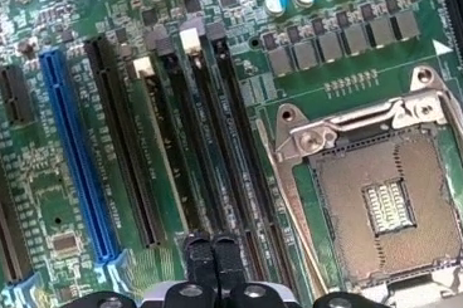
[request] Considering only the image's vertical axis, to reach the empty CPU socket, which way does the motherboard at (248, 34) need to move?
[reply] down
[request] Check this for me: is the empty CPU socket wider than 70 mm? True or false?
[reply] false
[request] Given that the empty CPU socket won't move, must the motherboard at (248, 34) go left or right to reach it?
[reply] right
